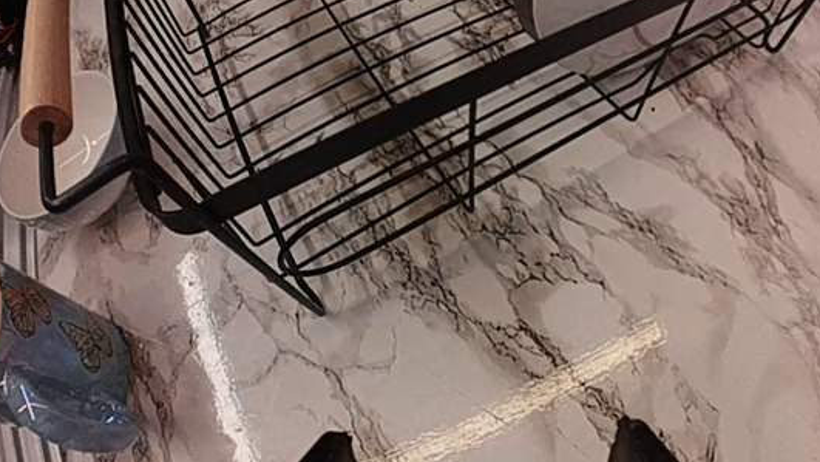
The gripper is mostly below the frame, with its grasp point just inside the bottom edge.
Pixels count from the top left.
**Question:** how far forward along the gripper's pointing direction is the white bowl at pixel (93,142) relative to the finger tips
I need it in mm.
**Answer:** 242

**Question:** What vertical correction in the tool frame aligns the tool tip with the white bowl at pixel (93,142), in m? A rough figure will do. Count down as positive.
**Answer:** 0.03

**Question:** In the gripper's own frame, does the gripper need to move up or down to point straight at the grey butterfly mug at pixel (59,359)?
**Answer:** down

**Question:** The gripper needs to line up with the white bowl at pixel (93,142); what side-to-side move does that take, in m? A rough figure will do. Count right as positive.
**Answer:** -0.28

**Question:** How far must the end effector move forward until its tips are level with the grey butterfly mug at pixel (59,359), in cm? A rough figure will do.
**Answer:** 8

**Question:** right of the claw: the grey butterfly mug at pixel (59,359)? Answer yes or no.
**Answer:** No.

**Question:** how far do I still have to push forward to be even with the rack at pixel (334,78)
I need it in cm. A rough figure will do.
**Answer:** 31

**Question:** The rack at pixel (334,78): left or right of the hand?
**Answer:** left

